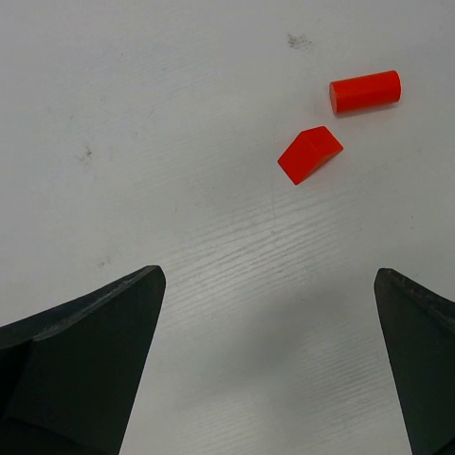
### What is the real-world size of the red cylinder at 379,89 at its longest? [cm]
5.2

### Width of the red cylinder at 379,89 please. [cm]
2.3

